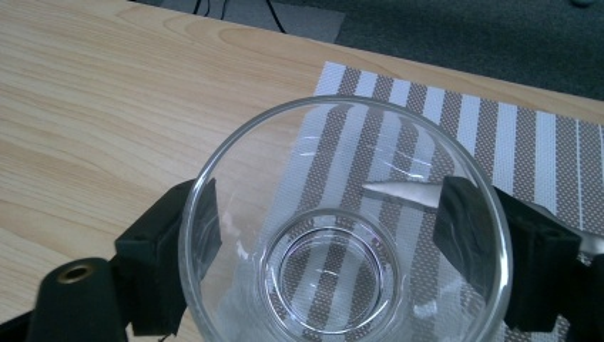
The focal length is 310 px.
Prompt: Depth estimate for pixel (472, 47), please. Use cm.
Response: ~108.7 cm

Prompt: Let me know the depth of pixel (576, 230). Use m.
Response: ~0.160 m

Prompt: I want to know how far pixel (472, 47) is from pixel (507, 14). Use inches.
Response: ~8.8 in

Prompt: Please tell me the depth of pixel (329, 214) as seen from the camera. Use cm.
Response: ~16.5 cm

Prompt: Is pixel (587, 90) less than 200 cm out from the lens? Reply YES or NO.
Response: YES

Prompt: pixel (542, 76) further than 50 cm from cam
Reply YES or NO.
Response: YES

